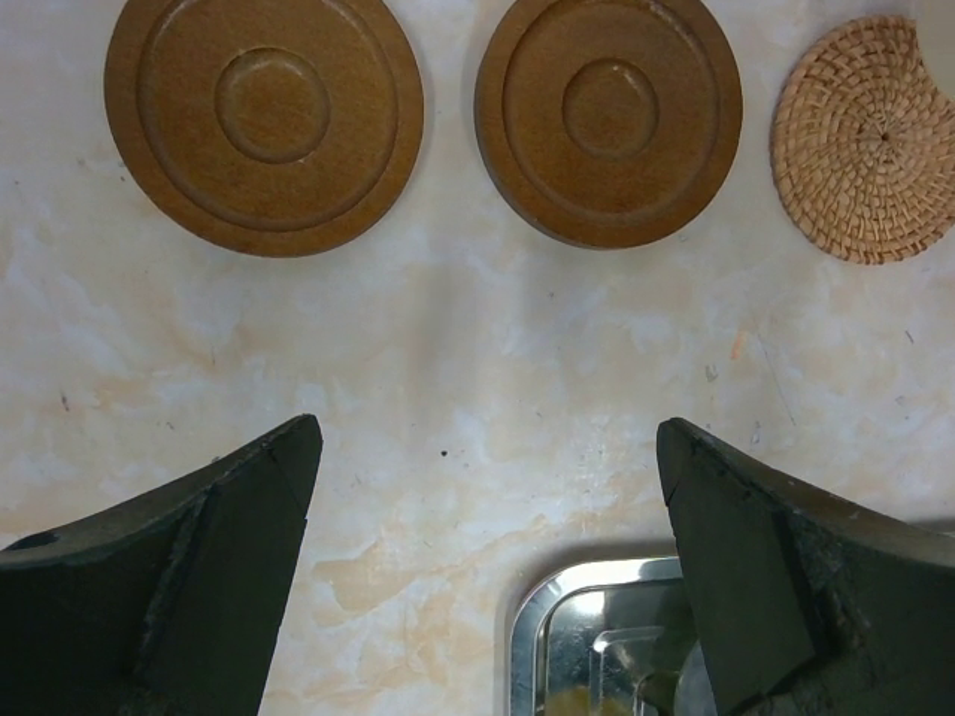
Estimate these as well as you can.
Input: How far forward along the tool axis does the woven coaster @ x=863, y=127 sit relative to the gripper's fingertips? Answer in millimetres.
Output: 163
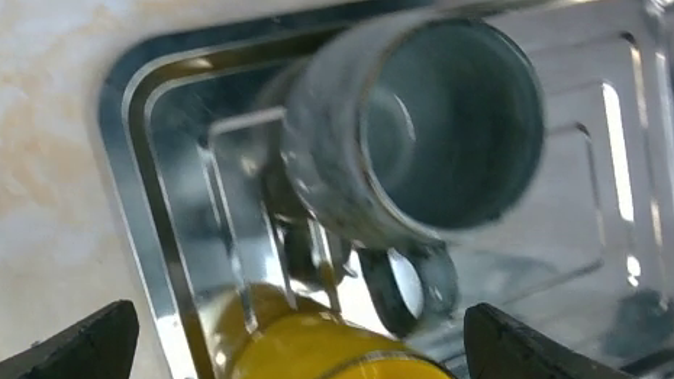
Input: How far forward along the tool axis does the metal tray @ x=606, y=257 sit relative to the gripper's fingertips? Answer in millimetres.
Output: 134
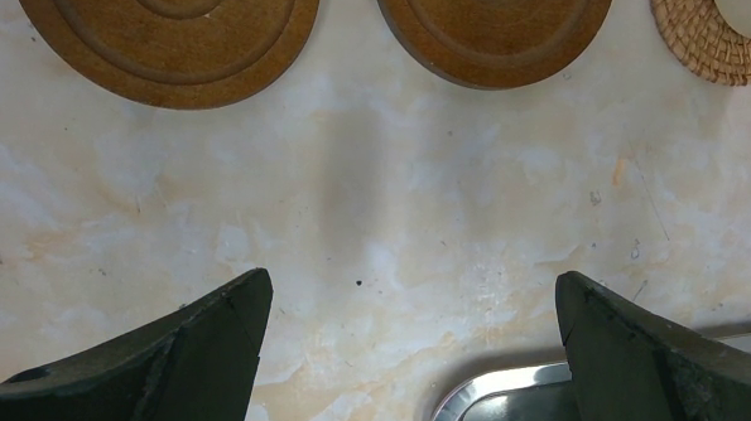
Input: How far forward along the tool axis does the woven coaster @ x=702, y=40 sit relative to the gripper's fingertips? Answer in millimetres.
Output: 142
